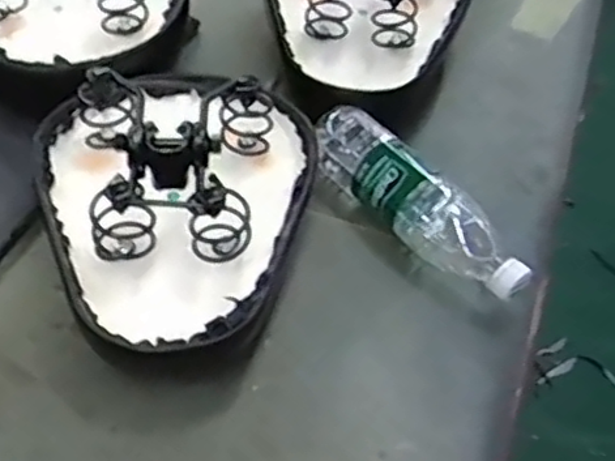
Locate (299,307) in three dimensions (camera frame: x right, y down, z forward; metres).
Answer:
(-0.006, 0.061, 0.619)

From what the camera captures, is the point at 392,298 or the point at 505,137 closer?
the point at 392,298

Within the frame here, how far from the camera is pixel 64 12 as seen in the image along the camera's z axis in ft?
2.454

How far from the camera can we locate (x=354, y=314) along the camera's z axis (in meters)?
0.626

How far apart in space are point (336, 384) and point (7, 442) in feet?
0.764

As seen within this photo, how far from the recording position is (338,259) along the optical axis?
658 millimetres

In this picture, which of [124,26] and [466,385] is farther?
[124,26]

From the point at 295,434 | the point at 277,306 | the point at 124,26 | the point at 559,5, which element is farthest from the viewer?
the point at 559,5

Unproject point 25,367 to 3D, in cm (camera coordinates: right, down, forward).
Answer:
(-20.5, 10.0, 57.3)

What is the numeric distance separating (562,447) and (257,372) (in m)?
0.918

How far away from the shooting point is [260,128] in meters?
0.656

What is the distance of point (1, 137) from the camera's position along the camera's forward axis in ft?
2.291

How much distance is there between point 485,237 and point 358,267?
10.8 cm

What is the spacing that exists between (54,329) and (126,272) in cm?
8.2

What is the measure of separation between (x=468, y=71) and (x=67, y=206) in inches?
19.26

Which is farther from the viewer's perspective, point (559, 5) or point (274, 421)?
point (559, 5)

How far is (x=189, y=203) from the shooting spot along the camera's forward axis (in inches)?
21.16

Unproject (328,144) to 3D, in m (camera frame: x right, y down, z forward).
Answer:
(0.019, -0.078, 0.707)

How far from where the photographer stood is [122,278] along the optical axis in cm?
56.7

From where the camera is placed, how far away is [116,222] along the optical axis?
564 mm

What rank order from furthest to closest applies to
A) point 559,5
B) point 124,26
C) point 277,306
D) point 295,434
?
point 559,5 → point 124,26 → point 277,306 → point 295,434

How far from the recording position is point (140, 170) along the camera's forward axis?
54.9 cm

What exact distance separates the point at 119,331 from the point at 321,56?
1.176 feet
